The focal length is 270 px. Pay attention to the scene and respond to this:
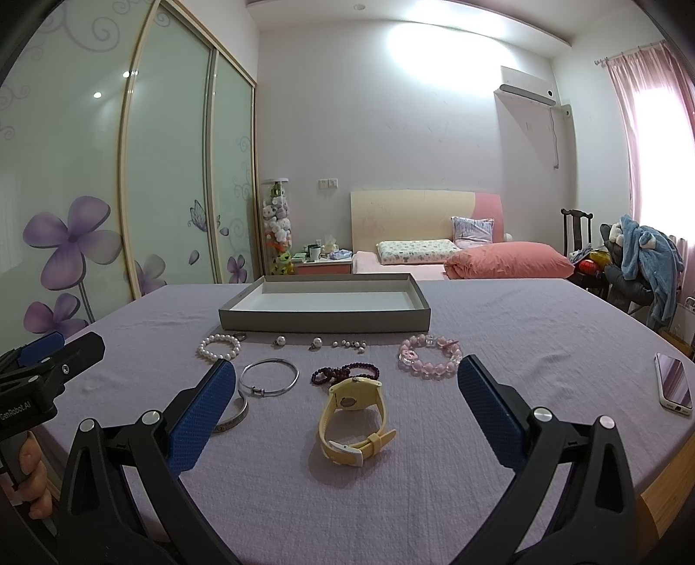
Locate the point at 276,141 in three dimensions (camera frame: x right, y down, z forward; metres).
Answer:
(-0.672, -1.344, 2.241)

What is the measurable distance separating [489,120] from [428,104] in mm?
661

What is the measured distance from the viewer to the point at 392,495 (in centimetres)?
13.8

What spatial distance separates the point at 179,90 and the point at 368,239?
1.95 m

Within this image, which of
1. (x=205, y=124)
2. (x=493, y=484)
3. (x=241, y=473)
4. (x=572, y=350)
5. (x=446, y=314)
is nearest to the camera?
(x=493, y=484)

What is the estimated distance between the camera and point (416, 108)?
2106 millimetres

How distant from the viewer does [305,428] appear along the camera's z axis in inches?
8.21

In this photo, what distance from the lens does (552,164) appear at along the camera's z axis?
84.00 inches

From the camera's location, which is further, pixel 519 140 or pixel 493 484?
pixel 519 140

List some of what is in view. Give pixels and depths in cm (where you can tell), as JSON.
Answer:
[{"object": "thin silver bangle", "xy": [269, 376]}, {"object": "grey shallow tray", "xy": [324, 324], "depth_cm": 38.0}, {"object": "yellow watch", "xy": [353, 420], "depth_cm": 21.9}, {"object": "silver cuff", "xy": [233, 421], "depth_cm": 20.6}, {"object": "pink bead bracelet", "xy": [430, 355]}, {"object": "blue garment", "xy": [643, 257]}]

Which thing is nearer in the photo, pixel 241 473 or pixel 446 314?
pixel 241 473

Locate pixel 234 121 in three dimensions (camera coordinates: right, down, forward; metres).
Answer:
(-0.927, -1.327, 1.785)

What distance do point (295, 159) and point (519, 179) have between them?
7.444 ft

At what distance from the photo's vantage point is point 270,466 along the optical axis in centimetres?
16.5

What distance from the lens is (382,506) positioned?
0.13 metres

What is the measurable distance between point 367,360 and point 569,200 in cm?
336.3

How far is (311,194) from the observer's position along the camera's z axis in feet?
7.79

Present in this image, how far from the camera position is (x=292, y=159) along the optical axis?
7.507 feet
